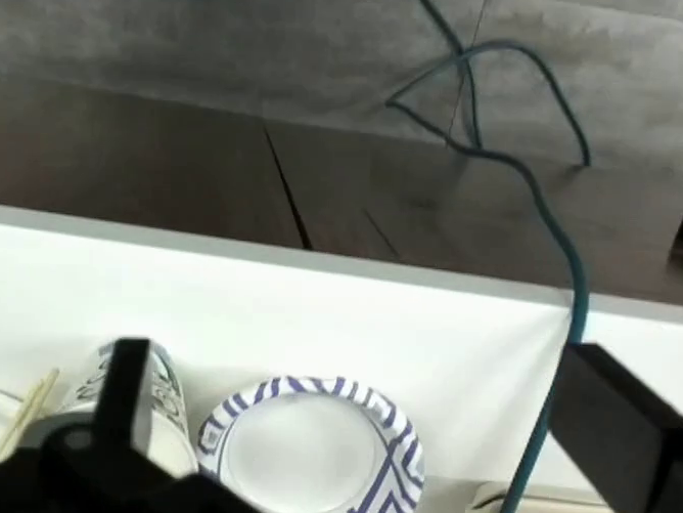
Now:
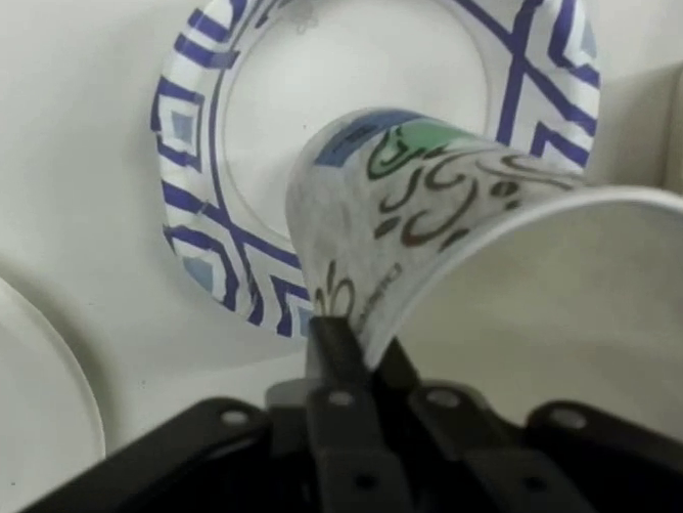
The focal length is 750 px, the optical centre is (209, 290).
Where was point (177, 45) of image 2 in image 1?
[223, 405]
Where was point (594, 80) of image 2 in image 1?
[419, 485]
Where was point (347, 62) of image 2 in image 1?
[305, 425]
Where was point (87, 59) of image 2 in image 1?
[178, 382]
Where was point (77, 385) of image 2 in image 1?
out of view
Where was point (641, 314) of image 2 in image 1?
out of view
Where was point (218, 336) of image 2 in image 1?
out of view
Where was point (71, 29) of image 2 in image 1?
[176, 367]
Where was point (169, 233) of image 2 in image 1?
hidden
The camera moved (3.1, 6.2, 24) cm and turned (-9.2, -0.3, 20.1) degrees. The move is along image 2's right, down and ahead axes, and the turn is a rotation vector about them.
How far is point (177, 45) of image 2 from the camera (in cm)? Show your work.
Same point in image 1: (223, 405)
Lens distortion: small
Without the rotation = (223, 405) rotated by (9.2, 0.3, -20.1) degrees = (244, 274)
Disparity in y = 274 - 45 = 229 px
Pixels from centre = 274 - 290 = -16 px
Depth = (focal length · move down - pixels from centre · move ahead) / disparity = (750 · 6.2 - (-16) · 24) / 229 = (4650 - (-384)) / 229 = 5034 / 229 = 22.0 cm
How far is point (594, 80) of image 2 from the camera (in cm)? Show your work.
Same point in image 1: (419, 485)
Lens distortion: small
Without the rotation = (419, 485) rotated by (9.2, 0.3, -20.1) degrees = (452, 281)
Disparity in y = 281 - 80 = 201 px
Pixels from centre = 281 - 290 = -9 px
Depth = (focal length · move down - pixels from centre · move ahead) / disparity = (750 · 6.2 - (-9) · 24) / 201 = (4650 - (-216)) / 201 = 4866 / 201 = 24.2 cm
